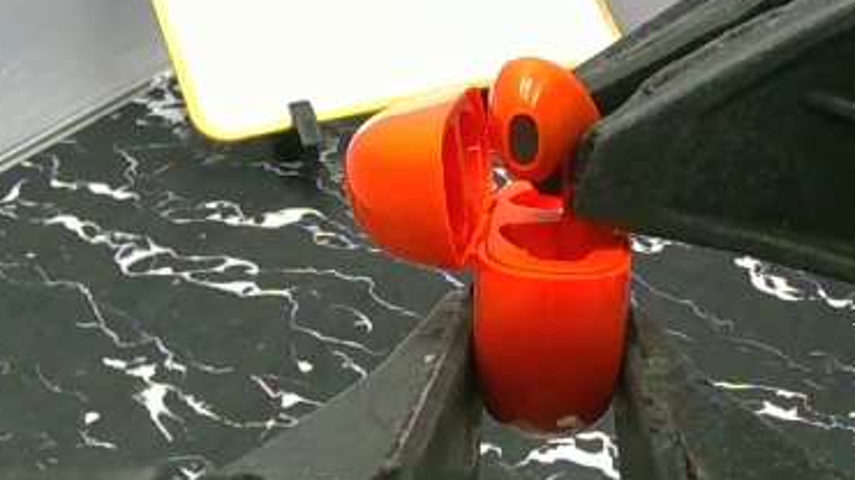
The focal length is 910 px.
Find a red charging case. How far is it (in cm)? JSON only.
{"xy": [553, 275], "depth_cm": 11.1}
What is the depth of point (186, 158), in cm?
55.5
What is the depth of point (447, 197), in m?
0.114
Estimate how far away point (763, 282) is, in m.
0.484
